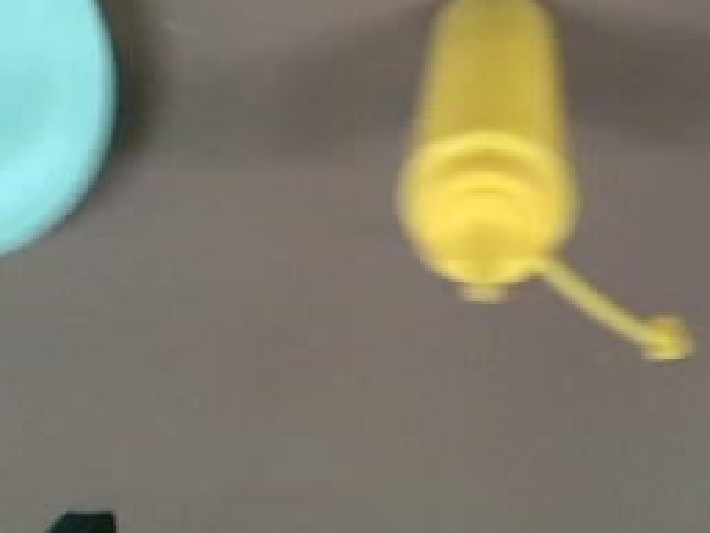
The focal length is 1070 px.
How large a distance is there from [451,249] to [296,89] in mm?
169

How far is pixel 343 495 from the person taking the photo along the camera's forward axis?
0.577 m

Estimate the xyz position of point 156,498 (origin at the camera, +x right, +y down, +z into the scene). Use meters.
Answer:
(-0.101, 0.119, 0.593)

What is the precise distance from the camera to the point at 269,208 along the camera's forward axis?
48.3 cm

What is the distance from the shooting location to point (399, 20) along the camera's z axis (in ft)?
1.393

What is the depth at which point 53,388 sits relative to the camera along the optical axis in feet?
1.826

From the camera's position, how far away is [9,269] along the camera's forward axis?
51.9 cm

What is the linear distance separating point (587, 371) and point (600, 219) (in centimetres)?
8.6

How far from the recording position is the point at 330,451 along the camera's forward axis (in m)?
0.560

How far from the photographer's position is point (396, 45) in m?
0.431

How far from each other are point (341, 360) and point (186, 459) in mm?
105

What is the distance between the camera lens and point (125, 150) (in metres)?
0.476

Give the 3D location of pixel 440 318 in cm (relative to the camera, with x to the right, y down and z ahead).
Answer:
(4.1, 2.4, 50.6)

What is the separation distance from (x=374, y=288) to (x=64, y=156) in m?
0.145

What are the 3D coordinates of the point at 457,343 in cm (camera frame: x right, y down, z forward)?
(4.9, 3.6, 51.3)

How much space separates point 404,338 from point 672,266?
0.130 m

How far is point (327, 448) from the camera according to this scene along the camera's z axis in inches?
22.06

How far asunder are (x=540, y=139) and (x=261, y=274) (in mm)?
221
